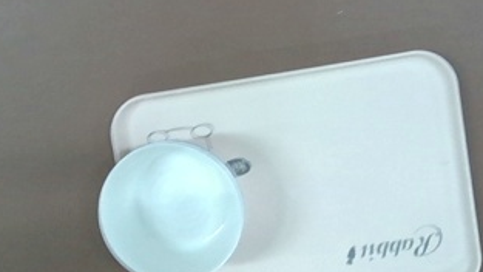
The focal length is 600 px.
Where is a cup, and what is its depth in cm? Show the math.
Location: (168, 197)
Edge pixels: (98, 204), (243, 219)
Size in the image = sqrt((243 - 98)^2 + (219 - 204)^2) = 146 px
Real size: about 12.0 cm
Depth = focal length * real size / size in the image = 600 * 12.0 / 146 = 49.3 cm
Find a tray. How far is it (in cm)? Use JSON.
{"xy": [358, 187], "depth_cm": 53.2}
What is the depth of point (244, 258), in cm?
54.6
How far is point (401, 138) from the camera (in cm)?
52.5
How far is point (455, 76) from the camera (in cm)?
51.6
